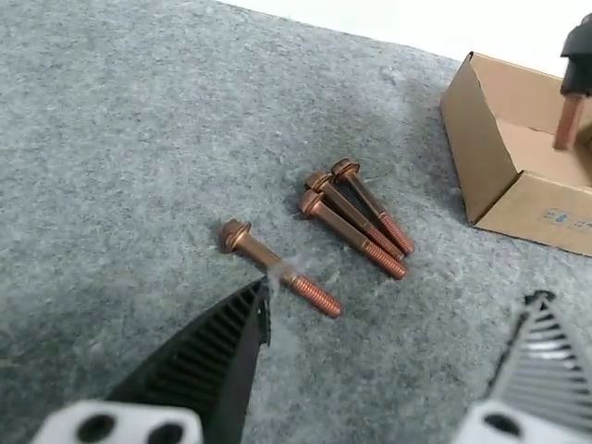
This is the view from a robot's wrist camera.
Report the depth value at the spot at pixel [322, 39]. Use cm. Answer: 41.4cm
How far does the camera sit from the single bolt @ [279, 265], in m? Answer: 0.228m
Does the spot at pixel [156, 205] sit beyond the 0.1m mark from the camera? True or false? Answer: true
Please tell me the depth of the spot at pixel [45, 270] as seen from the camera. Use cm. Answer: 19.6cm
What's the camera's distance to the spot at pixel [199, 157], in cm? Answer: 26.9cm
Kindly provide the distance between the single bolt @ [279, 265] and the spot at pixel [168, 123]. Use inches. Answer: 5.2in
